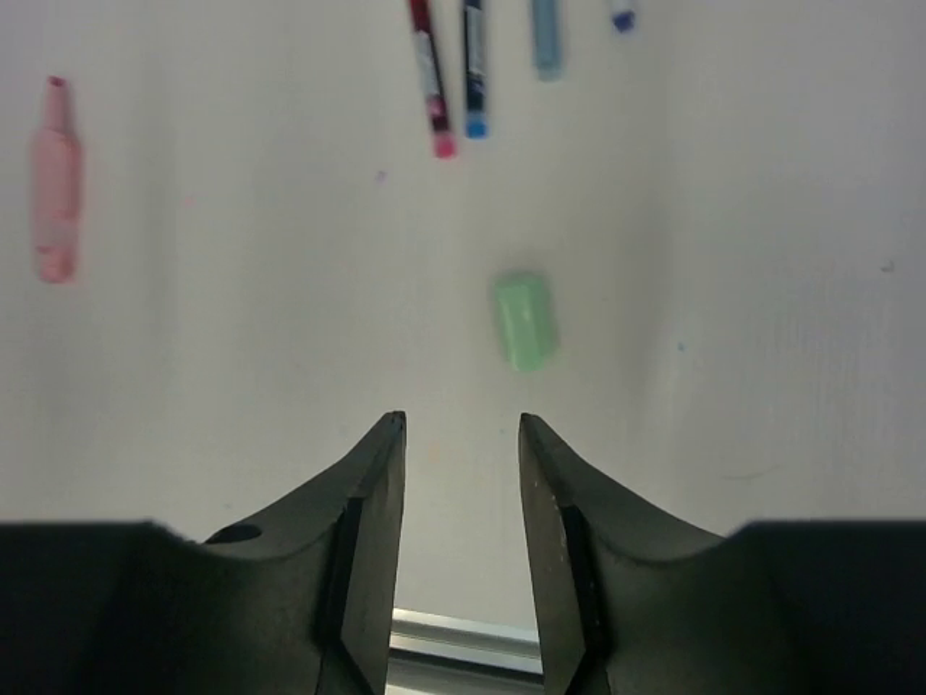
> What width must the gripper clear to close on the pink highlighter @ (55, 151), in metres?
0.027 metres
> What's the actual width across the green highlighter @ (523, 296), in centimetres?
2.5 centimetres
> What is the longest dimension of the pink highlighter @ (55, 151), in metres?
0.120 metres
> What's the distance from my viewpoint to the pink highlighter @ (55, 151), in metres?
0.324 metres
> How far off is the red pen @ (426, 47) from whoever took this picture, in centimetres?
27.0 centimetres
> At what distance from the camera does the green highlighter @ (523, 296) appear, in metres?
0.262 metres
